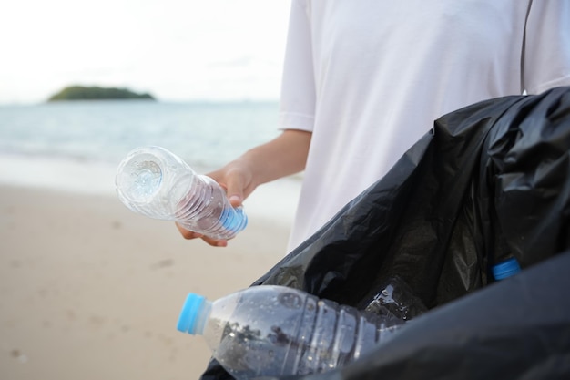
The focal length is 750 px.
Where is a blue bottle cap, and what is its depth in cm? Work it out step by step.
Position in the image: (189, 313)
Edge pixels: (183, 332), (197, 294)
Size in pixels = sqrt((197 - 183)^2 + (332 - 294)^2) = 40 px
True size: about 2.9 cm
Depth = focal length * true size / size in pixels = 750 * 2.9 / 40 = 54.4 cm
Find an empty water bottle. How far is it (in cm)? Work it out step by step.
Position in the image: (176, 193)
Edge pixels: (119, 164), (243, 228)
Size in pixels = sqrt((243 - 119)^2 + (228 - 164)^2) = 140 px
True size: about 13.3 cm
Depth = focal length * true size / size in pixels = 750 * 13.3 / 140 = 71.2 cm
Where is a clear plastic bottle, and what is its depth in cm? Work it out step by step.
Position in the image: (283, 331)
Edge pixels: (178, 325), (392, 334)
Size in pixels = sqrt((392 - 178)^2 + (334 - 325)^2) = 214 px
True size: about 16.2 cm
Depth = focal length * true size / size in pixels = 750 * 16.2 / 214 = 56.8 cm
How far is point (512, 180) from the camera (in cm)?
53.5
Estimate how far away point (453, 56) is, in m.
0.690
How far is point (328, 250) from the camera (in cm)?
59.2
